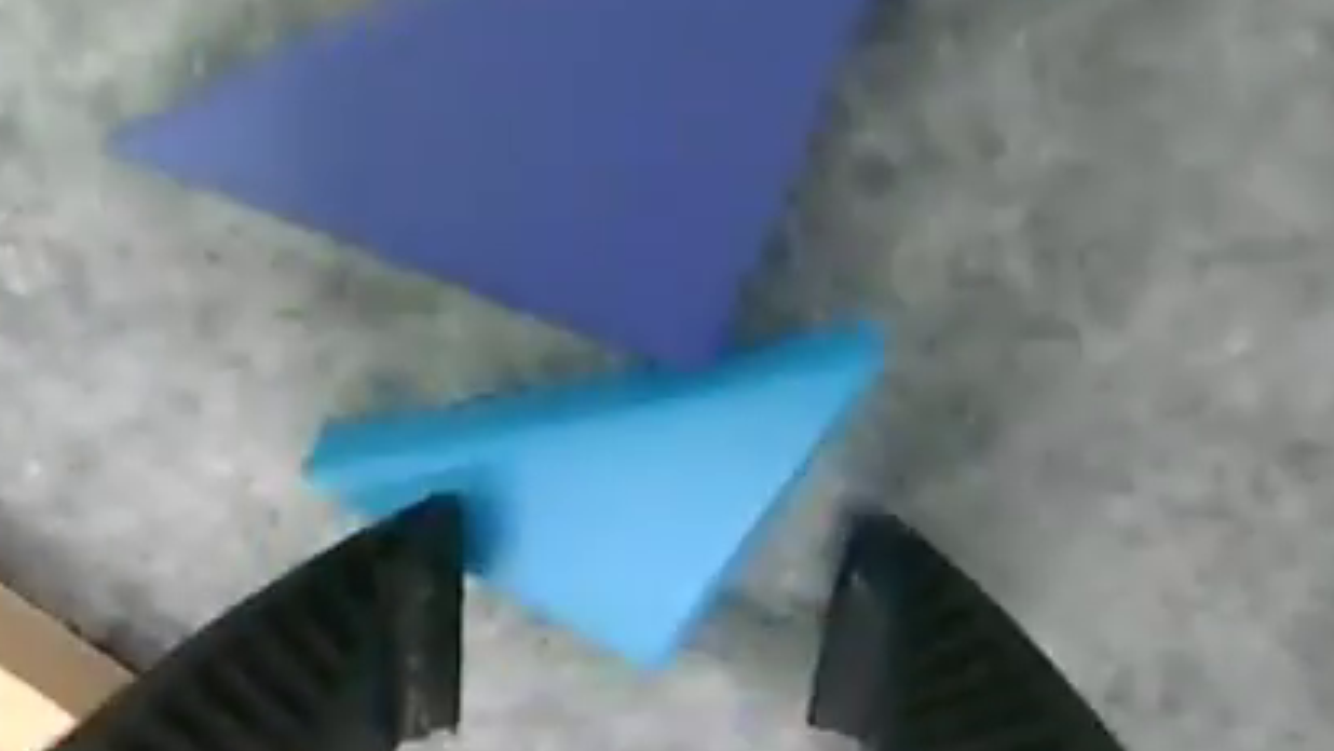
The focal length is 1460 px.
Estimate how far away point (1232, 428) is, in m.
0.117
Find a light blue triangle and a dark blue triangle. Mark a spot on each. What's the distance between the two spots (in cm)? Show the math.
Light blue triangle: at (620, 467), depth ≈ 12.0 cm
Dark blue triangle: at (603, 79), depth ≈ 10.9 cm
Gap across the image ≈ 3.0 cm
Depth gap = 12.0 - 10.9 = 1.1 cm
Total distance = √(gap across the image² + depth gap²) = √(3.0² + 1.1²) = 3.2 cm
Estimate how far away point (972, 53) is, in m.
0.108
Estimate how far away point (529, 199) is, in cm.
11.3
